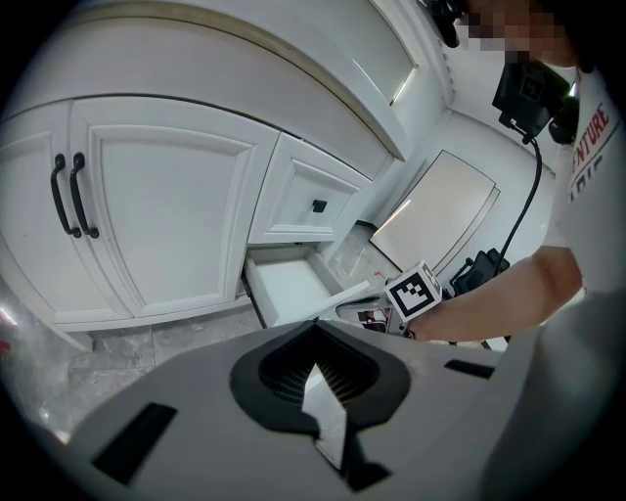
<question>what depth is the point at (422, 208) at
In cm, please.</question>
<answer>178.6 cm</answer>
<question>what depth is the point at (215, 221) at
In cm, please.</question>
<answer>23.3 cm</answer>
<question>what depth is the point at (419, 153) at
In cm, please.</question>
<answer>205.6 cm</answer>
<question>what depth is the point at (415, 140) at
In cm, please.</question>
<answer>180.8 cm</answer>
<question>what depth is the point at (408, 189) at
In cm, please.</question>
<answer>230.7 cm</answer>
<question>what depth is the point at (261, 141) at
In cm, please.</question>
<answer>18.3 cm</answer>
